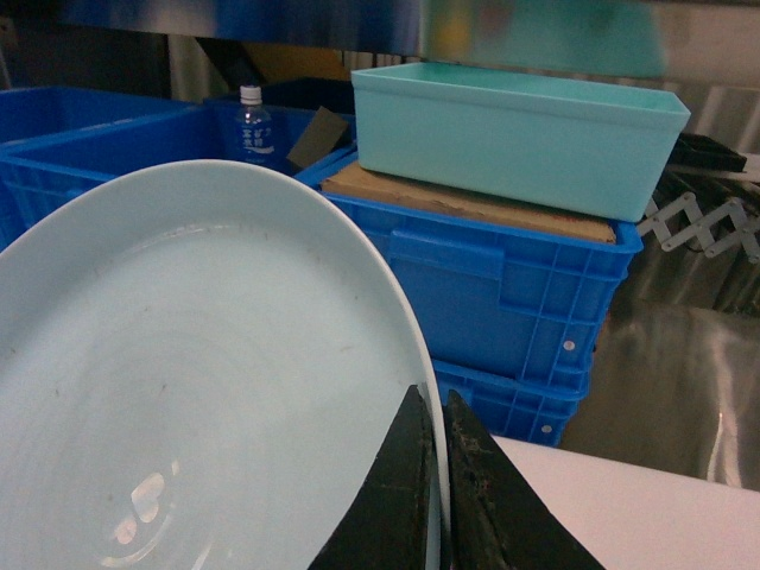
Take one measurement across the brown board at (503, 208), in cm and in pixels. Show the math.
Real span ≈ 28.4 cm
Endpoints: (331, 174), (613, 231)
Span in pixels = √((613 - 331)² + (231 - 174)²) = 288 px
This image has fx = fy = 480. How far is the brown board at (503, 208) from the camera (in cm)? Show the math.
Distance = focal length × real span / span in pixels = 480 × 28.4 / 288 = 47.3 cm
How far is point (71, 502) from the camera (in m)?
0.13
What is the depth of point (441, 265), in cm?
43.3
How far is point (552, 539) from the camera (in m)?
0.06
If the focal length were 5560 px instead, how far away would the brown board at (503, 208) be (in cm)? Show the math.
Distance = focal length × real span / span in pixels = 5560 × 28.4 / 288 = 548.3 cm
